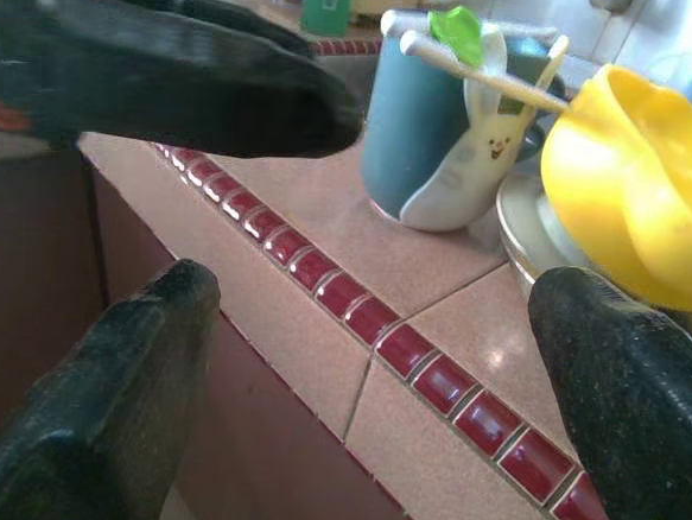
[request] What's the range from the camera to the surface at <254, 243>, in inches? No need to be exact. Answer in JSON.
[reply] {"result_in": 9}
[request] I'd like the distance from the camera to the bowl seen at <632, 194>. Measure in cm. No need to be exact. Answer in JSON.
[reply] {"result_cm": 15}
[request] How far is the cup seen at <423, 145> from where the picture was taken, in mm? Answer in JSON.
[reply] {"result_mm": 217}
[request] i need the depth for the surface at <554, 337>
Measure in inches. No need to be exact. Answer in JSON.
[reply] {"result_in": 3}
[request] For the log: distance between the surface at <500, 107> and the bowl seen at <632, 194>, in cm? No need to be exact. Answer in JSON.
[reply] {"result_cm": 7}
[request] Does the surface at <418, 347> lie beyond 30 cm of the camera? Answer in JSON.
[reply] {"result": false}
